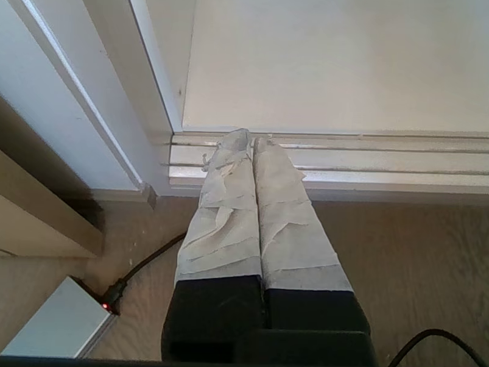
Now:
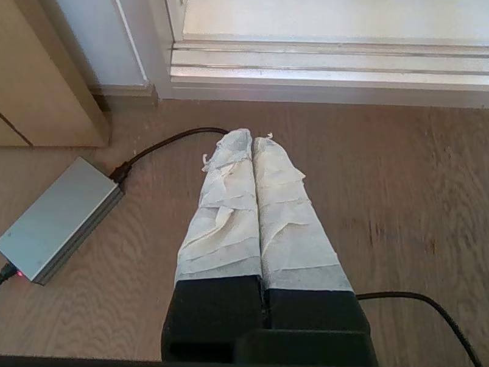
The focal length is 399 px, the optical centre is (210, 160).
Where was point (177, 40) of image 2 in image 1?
[176, 132]
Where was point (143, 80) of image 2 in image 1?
[138, 184]
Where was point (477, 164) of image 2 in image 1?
out of view
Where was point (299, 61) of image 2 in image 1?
[314, 159]
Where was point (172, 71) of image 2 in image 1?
[171, 171]
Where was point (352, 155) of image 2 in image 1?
[376, 266]
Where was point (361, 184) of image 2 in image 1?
[386, 303]
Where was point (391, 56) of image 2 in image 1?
[418, 152]
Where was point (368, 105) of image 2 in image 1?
[391, 204]
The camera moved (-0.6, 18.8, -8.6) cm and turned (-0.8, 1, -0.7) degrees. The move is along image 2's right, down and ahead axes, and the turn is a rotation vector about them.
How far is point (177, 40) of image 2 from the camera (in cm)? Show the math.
In image 1: (176, 132)
Lens distortion: small
Corrected for the turn = (176, 132) rotated by (0.8, -1, 0.7) degrees = (169, 126)
Parallax in y = 126 - 40 = 86 px
Pixels from centre = 126 - 160 = -34 px
Depth = (focal length · move down - pixels from centre · move ahead) / parallax = (399 · 18.8 - (-34) · (-8.6)) / 86 = (7501.2 - 292.4) / 86 = 7208.8 / 86 = 83.8 cm
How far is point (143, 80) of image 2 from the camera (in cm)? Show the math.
In image 1: (138, 184)
Lens distortion: small
Corrected for the turn = (138, 184) rotated by (0.8, -1, 0.7) degrees = (131, 178)
Parallax in y = 178 - 80 = 98 px
Pixels from centre = 178 - 160 = 18 px
Depth = (focal length · move down - pixels from centre · move ahead) / parallax = (399 · 18.8 - 18 · (-8.6)) / 98 = (7501.2 - (-154.8)) / 98 = 7656 / 98 = 78.1 cm
